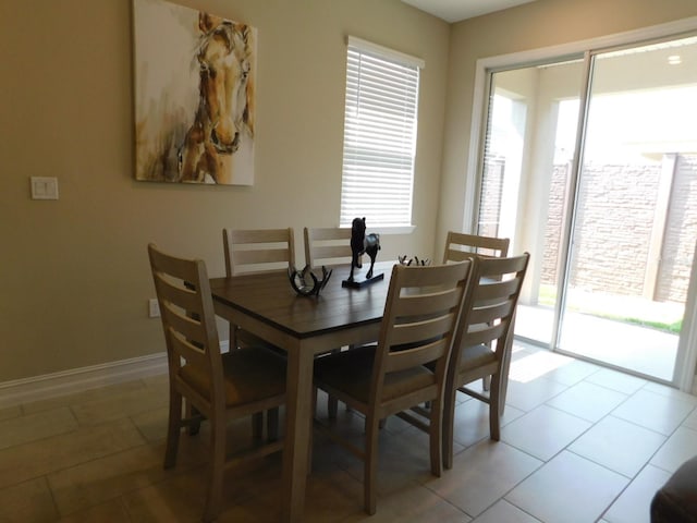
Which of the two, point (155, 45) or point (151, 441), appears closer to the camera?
point (151, 441)

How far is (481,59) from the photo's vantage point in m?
4.10

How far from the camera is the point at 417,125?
4.20 m

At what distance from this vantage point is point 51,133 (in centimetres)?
240

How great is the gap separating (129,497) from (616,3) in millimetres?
4205

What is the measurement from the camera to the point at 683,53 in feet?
10.3

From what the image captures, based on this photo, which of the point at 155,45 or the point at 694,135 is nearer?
the point at 155,45

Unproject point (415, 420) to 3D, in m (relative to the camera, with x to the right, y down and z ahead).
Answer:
(0.31, 0.72, 2.09)

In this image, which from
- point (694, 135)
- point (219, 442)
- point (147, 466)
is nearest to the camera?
point (219, 442)

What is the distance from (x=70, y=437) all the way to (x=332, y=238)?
1.75m

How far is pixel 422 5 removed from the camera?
392cm

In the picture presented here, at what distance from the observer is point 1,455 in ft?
6.70

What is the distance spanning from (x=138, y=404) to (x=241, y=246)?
117cm

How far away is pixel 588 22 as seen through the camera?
342cm

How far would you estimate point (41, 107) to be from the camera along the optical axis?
2359 mm

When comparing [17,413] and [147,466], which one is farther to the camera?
[17,413]

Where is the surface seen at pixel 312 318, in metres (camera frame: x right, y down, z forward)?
(-0.14, 0.22, 1.73)

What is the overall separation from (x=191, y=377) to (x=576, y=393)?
2483mm

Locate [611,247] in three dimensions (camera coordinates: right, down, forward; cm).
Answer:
(205, -11, 355)

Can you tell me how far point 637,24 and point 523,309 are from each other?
240 centimetres

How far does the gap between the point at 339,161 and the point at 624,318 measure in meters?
2.58

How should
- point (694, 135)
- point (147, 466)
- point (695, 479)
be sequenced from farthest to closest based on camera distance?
1. point (694, 135)
2. point (147, 466)
3. point (695, 479)

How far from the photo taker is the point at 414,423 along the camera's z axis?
6.78 ft
